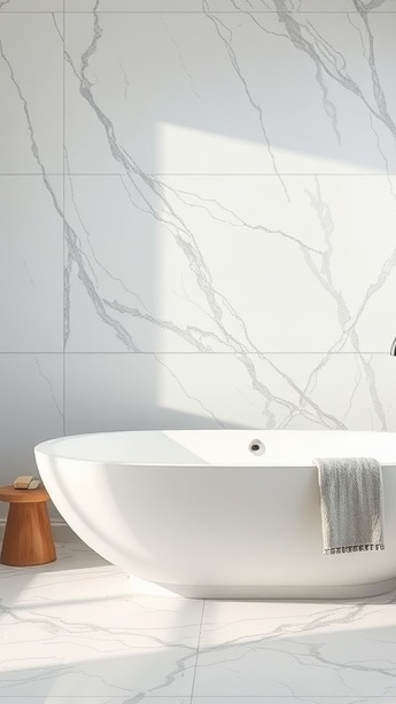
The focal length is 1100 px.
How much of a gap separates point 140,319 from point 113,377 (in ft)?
0.88

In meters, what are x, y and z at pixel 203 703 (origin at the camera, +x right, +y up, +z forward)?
(0.01, -0.86, 2.65)

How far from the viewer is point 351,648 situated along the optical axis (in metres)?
3.09

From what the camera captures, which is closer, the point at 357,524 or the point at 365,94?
the point at 357,524

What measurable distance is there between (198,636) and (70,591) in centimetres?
74

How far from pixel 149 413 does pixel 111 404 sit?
16cm

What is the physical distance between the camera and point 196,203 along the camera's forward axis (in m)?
4.57

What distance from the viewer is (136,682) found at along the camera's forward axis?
9.27 ft

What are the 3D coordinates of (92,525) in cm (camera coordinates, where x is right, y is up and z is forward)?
(-34, -57, 359)

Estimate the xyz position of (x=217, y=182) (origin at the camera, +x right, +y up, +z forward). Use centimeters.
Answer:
(8, 69, 456)

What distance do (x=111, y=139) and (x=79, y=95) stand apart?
221 millimetres

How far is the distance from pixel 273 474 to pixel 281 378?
119cm

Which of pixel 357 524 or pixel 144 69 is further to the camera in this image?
pixel 144 69

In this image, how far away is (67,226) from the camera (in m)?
4.58

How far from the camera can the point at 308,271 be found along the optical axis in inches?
180

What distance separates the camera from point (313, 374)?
4.55 m

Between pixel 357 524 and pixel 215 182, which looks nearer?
pixel 357 524

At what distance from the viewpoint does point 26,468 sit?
462cm

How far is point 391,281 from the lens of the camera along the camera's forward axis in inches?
179

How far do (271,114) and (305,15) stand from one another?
423mm

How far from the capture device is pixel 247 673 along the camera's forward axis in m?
2.88
